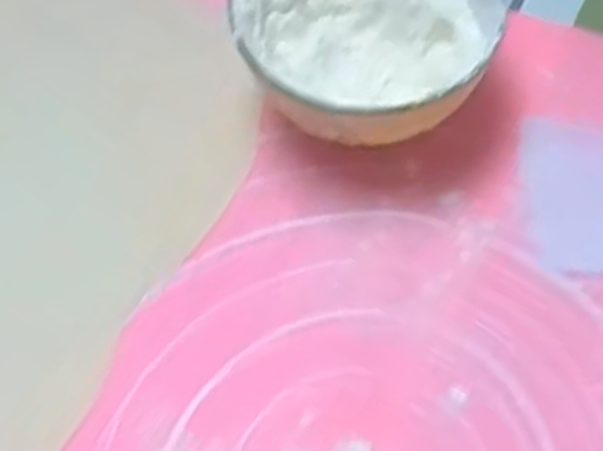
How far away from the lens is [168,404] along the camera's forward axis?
45.4 centimetres

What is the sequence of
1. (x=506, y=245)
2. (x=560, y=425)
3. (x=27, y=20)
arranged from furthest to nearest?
(x=27, y=20) → (x=506, y=245) → (x=560, y=425)

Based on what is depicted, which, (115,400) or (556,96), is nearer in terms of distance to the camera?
(115,400)

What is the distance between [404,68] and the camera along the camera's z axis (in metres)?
0.510

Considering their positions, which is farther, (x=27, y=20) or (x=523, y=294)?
(x=27, y=20)

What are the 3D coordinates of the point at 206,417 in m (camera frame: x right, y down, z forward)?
(-0.038, 0.077, 0.449)

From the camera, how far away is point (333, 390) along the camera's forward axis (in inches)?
17.65

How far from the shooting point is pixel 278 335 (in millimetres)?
463

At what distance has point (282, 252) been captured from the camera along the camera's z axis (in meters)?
0.488

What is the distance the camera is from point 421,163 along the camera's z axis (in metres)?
0.504

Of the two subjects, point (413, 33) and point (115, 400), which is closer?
point (115, 400)

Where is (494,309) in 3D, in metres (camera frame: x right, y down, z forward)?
(0.081, 0.036, 0.463)

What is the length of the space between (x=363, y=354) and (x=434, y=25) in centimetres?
15.8

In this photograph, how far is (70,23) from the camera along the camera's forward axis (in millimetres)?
553

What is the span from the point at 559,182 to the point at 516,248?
0.128 ft

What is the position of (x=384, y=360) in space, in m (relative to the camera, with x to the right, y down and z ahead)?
(0.034, 0.055, 0.455)

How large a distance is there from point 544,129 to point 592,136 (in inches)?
0.85

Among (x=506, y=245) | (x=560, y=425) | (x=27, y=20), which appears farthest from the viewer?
(x=27, y=20)

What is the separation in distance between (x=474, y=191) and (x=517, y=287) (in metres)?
0.052

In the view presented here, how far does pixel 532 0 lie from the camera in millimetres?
556

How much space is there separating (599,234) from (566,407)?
82 mm

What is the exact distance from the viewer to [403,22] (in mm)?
509

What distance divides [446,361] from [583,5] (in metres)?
0.212
